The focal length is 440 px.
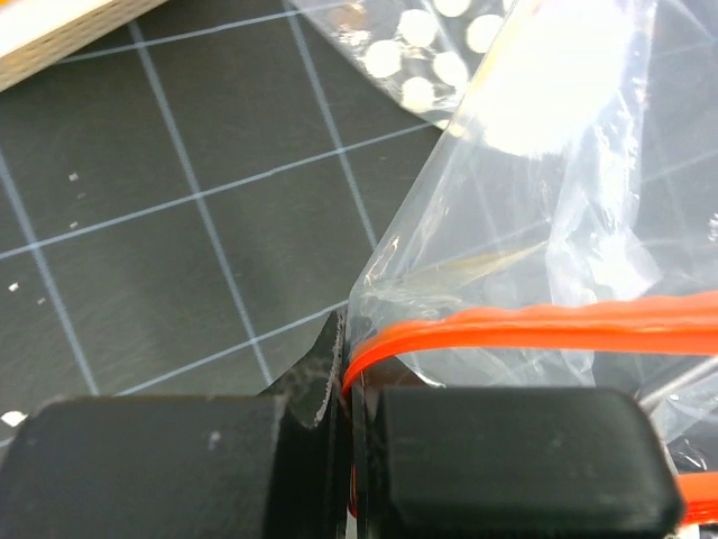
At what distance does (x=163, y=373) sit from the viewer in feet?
0.963

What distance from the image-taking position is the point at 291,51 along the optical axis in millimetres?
325

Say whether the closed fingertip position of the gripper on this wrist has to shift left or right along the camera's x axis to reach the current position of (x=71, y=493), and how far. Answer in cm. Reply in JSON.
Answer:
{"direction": "left", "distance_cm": 1.6}

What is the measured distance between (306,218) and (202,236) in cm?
7.4

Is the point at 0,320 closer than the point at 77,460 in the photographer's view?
No

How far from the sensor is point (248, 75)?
1.036 ft

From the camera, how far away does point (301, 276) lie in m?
0.322

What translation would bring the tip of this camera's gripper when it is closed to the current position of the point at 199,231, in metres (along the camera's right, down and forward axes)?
(-0.107, -0.046, 0.153)

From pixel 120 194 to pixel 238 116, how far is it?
0.316 feet

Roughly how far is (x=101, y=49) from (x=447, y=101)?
0.250 m

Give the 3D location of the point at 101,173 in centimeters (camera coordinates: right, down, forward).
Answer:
(-17.0, -6.5, 28.6)

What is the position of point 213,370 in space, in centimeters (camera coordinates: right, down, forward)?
(-10.1, 6.8, 30.3)

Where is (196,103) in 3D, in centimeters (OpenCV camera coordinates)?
(-11.4, -11.7, 30.5)

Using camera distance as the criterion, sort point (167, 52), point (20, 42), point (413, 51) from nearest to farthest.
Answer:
point (20, 42) → point (167, 52) → point (413, 51)

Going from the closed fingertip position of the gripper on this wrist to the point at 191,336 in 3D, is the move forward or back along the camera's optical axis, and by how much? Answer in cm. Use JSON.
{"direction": "forward", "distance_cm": 15.0}

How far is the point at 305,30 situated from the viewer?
32.8 cm

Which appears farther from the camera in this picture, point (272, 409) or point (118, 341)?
point (118, 341)

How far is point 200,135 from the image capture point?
0.305m

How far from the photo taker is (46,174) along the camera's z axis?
0.910 feet

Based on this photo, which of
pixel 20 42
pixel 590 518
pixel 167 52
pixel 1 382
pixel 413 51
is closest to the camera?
pixel 590 518

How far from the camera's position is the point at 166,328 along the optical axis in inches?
11.62

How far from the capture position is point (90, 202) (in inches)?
11.18

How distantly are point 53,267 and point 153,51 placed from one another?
15.9cm

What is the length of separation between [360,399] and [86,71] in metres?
0.314

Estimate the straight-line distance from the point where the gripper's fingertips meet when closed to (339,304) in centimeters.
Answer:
18.1

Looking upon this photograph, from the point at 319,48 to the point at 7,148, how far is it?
0.717 feet

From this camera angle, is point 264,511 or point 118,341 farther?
point 118,341
